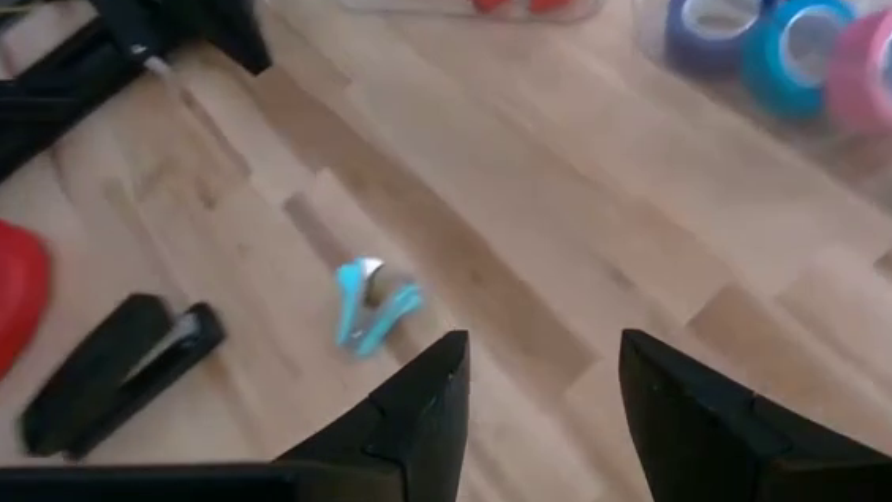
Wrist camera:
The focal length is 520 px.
[request] If a laser dot intended for the black stapler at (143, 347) fell on the teal staple remover, would the dot be off to the left or right of where it should be?
[reply] right
[request] To line the teal staple remover up vertically with the black stapler in the picture, must the teal staple remover slide to the right?
[reply] no
[request] Sliding a ruler held flat across the picture from its top edge downward, which of the blue tape roll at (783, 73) or the black stapler does the ruler reach first?
[reply] the blue tape roll
[request] Compared with panning right, does panning the camera left carry more or less chance of the blue tape roll blocking the middle of the view?
[reply] less
[request] Using the usual image convention with the origin at the top-left corner, which has a greater row index: the blue tape roll or the teal staple remover?
[reply] the teal staple remover
